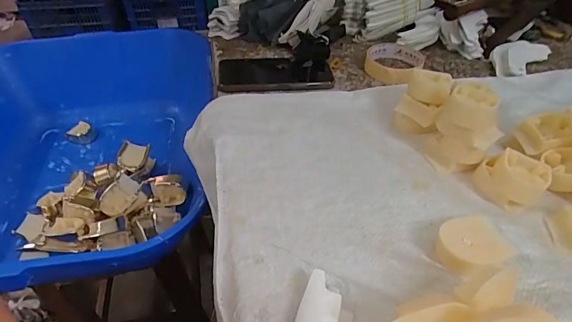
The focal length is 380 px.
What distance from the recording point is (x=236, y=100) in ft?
1.669

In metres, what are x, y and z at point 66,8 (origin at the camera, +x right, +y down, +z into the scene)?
(-0.989, -0.686, 1.724)

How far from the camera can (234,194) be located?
399 millimetres

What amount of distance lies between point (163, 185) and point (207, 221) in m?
0.689

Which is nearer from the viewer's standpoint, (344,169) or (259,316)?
(259,316)

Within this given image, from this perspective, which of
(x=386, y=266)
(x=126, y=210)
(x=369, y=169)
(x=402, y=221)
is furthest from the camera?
(x=126, y=210)

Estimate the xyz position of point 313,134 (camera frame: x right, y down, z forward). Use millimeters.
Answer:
(33, -32, 470)

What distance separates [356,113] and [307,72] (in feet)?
0.606

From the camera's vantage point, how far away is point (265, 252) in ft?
1.130

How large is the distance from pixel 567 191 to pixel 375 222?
0.209 metres

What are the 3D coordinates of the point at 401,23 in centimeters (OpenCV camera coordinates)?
(20.8, -24.7, 69.7)

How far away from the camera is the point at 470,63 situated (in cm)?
63.0

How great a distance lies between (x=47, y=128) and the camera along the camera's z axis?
842 millimetres

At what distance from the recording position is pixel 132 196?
0.593 m

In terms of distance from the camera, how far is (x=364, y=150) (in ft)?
1.472

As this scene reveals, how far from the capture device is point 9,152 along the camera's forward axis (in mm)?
781

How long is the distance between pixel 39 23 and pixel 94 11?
0.899 feet

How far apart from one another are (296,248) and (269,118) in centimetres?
19.7

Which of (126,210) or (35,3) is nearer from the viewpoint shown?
(126,210)

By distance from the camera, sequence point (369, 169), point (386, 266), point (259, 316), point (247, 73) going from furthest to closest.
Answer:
point (247, 73), point (369, 169), point (386, 266), point (259, 316)

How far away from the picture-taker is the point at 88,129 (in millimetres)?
842

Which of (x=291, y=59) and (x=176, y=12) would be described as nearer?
(x=291, y=59)

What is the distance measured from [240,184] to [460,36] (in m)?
0.476
